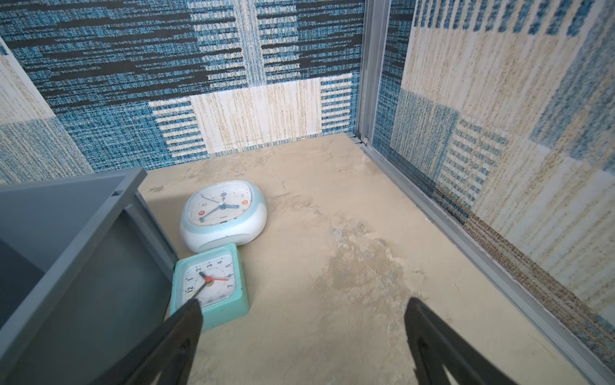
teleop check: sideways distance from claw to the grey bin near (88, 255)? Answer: Left: 0.136 m.
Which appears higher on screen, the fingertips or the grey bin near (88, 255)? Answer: The grey bin near (88, 255).
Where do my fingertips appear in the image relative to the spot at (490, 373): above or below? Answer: Above.
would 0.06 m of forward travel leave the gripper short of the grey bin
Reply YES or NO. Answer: NO.
